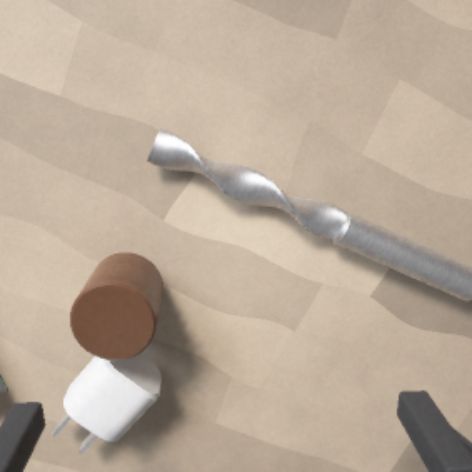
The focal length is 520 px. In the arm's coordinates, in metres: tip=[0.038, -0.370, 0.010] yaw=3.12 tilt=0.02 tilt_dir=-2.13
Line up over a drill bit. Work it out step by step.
Drill bit: at (324, 219)
Going straight down, the gripper lands at: (216, 323)
Offset right in the image ≈ 0.039 m
Offset up in the image ≈ 0.043 m
Image right, in the arm's axes = (cos(yaw), sin(yaw)) = (cos(3.12), sin(3.12)) = (-1.000, 0.022)
Image up, in the arm's axes = (-sin(yaw), cos(yaw)) = (-0.022, -1.000)
Move = offset right · image right + offset up · image up = 0.039 · (-1.000, 0.022) + 0.043 · (-0.022, -1.000) = (-0.040, -0.042) m
Goal = tip + move = (0.038, -0.370) + (-0.040, -0.042) = (-0.002, -0.412) m
Length of the move = √((-0.040)² + (-0.042)²) = 0.058 m
Lined up before moving (within 0.02 m)? 0.058 ≥ 0.02, so no
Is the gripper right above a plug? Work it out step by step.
Plug: at (110, 397)
Going straight down, the gripper lands at: (216, 323)
Offset right in the image ≈ -0.039 m
Offset up in the image ≈ -0.017 m
Image right, in the arm's axes = (cos(yaw), sin(yaw)) = (cos(3.12), sin(3.12)) = (-1.000, 0.022)
Image up, in the arm's axes = (-sin(yaw), cos(yaw)) = (-0.022, -1.000)
Move = offset right · image right + offset up · image up = -0.039 · (-1.000, 0.022) + (-0.017) · (-0.022, -1.000) = (0.039, 0.016) m
Goal = tip + move = (0.038, -0.370) + (0.039, 0.016) = (0.077, -0.354) m
Length of the move = √(0.039² + 0.016²) = 0.042 m
Lined up (within 0.02 m)? 0.042 ≥ 0.02, so no
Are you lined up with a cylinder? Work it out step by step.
Cylinder: at (119, 307)
Going straight down, the gripper lands at: (216, 323)
Offset right in the image ≈ -0.030 m
Offset up in the image ≈ 0.022 m
Image right, in the arm's axes = (cos(yaw), sin(yaw)) = (cos(3.12), sin(3.12)) = (-1.000, 0.022)
Image up, in the arm's axes = (-sin(yaw), cos(yaw)) = (-0.022, -1.000)
Move = offset right · image right + offset up · image up = -0.030 · (-1.000, 0.022) + 0.022 · (-0.022, -1.000) = (0.030, -0.023) m
Goal = tip + move = (0.038, -0.370) + (0.030, -0.023) = (0.068, -0.393) m
Length of the move = √(0.030² + (-0.023)²) = 0.038 m
Lined up (within 0.02 m)? 0.038 ≥ 0.02, so no
